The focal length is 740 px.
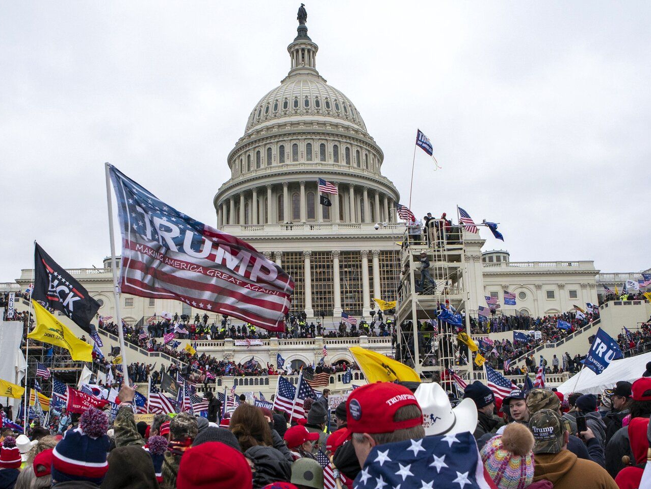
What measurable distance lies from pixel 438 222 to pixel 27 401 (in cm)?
1796

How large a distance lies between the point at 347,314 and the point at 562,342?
23.5m

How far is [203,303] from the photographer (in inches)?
465

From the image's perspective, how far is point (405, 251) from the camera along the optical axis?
3494 cm

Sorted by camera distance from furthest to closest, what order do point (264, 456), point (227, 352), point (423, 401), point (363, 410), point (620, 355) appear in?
point (227, 352) → point (620, 355) → point (264, 456) → point (423, 401) → point (363, 410)

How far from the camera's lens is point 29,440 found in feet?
29.9

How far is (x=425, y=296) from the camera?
32.1 m

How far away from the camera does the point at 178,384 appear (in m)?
25.8

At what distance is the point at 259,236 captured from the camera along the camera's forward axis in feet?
232

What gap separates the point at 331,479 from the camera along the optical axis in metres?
5.32

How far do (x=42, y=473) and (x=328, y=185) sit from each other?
198ft

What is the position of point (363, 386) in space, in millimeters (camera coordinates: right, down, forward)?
(183, 691, 3585)

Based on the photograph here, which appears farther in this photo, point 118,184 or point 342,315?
point 342,315

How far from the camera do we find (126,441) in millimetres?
6878

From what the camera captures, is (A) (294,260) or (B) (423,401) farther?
(A) (294,260)

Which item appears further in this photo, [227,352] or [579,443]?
[227,352]

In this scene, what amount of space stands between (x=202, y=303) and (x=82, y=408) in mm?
2693

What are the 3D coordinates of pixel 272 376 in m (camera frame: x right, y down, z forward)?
(-2.86, 7.14, 39.63)

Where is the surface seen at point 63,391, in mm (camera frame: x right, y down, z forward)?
(-7568, 4243, 21063)

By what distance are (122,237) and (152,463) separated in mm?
6696

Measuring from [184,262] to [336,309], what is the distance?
184ft

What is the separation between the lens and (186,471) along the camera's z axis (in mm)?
4196

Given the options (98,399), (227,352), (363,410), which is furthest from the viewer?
(227,352)
